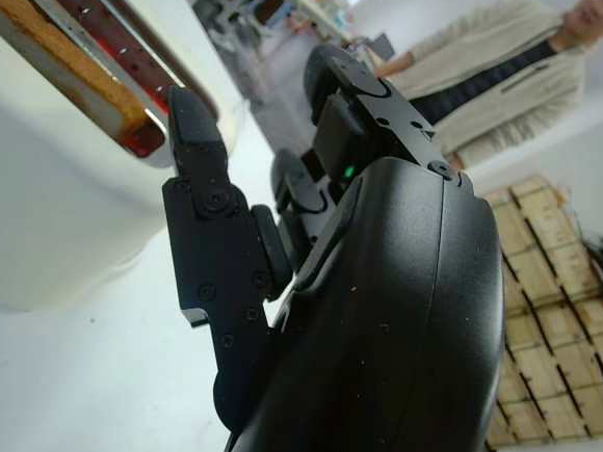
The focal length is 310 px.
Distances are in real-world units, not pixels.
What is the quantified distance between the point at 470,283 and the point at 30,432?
22.9 cm

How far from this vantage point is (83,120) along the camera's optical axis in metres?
0.10

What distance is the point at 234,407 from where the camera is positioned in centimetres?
6.2

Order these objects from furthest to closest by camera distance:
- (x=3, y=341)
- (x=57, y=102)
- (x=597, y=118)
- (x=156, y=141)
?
(x=597, y=118), (x=3, y=341), (x=156, y=141), (x=57, y=102)

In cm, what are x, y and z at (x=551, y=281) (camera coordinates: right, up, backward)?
(186.7, -41.3, -244.0)

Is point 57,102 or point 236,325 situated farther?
point 57,102

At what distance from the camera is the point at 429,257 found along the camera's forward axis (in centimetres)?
6.5

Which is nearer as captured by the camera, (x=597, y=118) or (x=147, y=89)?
(x=147, y=89)

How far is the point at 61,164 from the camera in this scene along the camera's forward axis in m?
0.11

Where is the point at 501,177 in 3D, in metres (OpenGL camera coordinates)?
(1.834, 0.448, -2.998)

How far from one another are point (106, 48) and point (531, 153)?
3483mm

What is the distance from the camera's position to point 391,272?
61mm

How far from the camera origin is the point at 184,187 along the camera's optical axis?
82mm

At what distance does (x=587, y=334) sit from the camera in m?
2.35

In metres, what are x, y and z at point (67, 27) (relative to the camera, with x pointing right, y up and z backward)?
(-0.097, 0.082, -0.122)

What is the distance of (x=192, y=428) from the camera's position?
234 millimetres

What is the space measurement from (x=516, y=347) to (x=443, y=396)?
3.16m

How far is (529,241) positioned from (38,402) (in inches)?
117.75

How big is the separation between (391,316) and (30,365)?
0.22m

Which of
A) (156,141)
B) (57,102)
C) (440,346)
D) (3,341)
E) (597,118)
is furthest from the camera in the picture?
(597,118)

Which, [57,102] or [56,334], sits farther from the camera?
[56,334]

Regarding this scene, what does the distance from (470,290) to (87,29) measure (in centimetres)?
19.1

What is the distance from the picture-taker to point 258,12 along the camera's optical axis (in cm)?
258.0
